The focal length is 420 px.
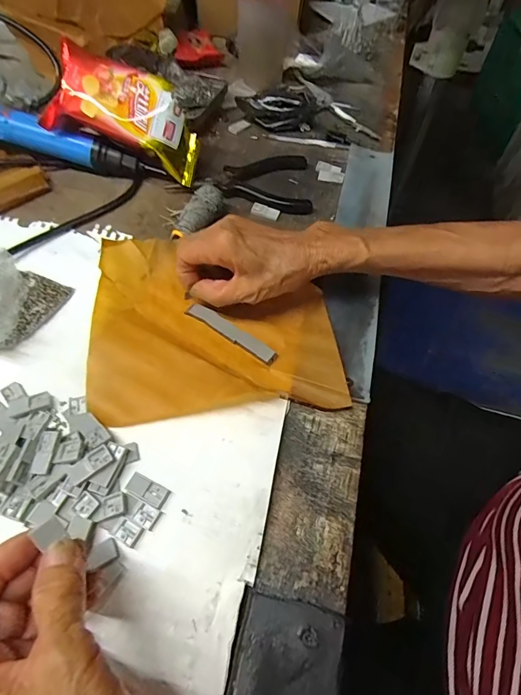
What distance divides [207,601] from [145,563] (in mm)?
44

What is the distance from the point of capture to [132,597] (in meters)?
0.245

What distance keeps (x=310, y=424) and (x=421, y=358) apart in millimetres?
816

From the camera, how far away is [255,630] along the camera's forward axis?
23.0 centimetres

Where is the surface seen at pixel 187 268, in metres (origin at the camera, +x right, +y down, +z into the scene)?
(-0.058, -0.063, 0.334)

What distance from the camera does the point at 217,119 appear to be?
1.795ft

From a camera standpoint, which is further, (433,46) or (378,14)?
(378,14)

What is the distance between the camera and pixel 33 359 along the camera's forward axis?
12.99 inches

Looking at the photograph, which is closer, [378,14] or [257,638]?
[257,638]

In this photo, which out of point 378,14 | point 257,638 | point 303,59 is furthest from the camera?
point 378,14

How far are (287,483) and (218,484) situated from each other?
0.047 meters

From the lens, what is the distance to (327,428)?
0.310 m

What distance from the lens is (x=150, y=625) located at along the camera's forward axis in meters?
0.238

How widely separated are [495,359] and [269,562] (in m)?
0.975

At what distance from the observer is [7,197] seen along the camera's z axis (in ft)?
1.396

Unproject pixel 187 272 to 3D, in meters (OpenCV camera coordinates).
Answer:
(-0.059, -0.061, 0.336)

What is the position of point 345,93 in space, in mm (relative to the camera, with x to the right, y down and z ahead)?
(126, -379, 621)

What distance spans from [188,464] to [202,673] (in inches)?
4.50

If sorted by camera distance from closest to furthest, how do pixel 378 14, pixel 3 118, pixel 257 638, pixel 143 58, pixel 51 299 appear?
pixel 257 638 → pixel 51 299 → pixel 3 118 → pixel 143 58 → pixel 378 14

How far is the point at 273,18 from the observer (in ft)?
1.625

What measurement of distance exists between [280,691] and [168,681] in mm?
60

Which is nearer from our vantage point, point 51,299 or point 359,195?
point 51,299

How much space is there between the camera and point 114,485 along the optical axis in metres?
0.275
